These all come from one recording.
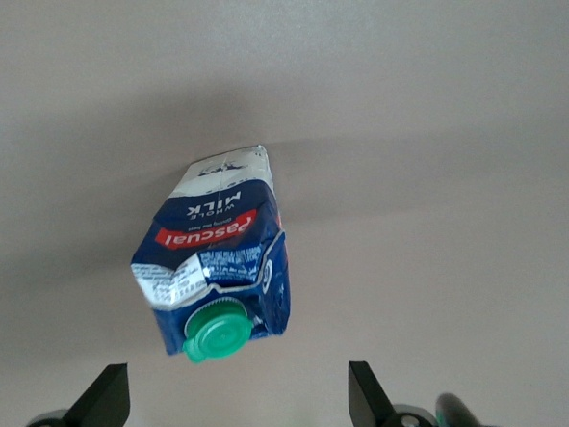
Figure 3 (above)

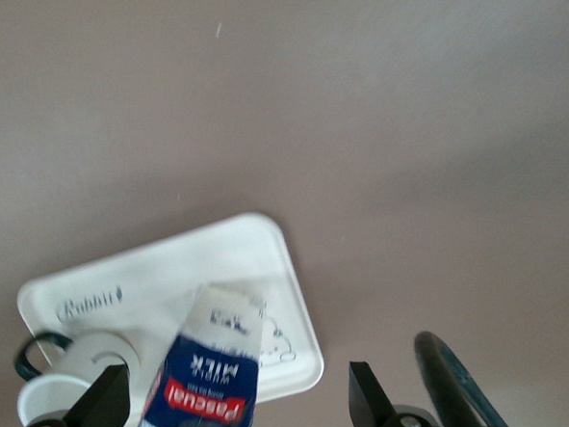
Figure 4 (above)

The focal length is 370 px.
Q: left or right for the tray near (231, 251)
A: left
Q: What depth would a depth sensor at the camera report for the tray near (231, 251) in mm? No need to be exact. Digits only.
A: 392
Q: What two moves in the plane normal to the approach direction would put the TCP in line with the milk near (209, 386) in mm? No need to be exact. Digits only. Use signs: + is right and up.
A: [-24, -52]
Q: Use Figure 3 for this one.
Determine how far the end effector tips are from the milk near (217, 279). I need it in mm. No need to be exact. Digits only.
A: 42
